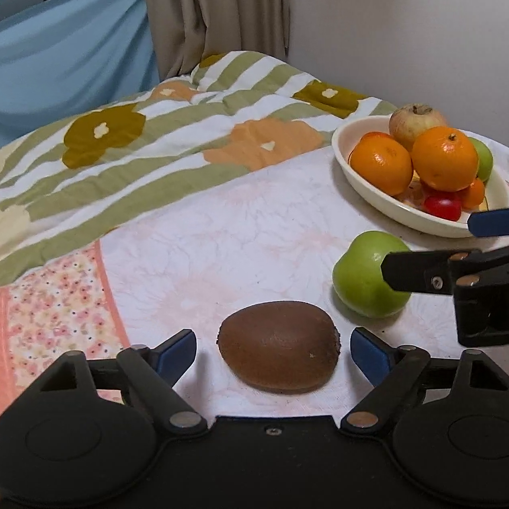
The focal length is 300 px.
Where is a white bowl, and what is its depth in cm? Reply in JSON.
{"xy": [347, 136], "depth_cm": 29.0}
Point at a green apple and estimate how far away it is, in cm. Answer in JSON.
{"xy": [360, 286], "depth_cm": 16.3}
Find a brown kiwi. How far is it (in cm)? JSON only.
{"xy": [282, 346], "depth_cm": 14.3}
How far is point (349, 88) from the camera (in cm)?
106.6
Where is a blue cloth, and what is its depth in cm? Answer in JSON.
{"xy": [79, 50], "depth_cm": 79.2}
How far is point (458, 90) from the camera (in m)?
0.702
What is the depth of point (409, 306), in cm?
19.4
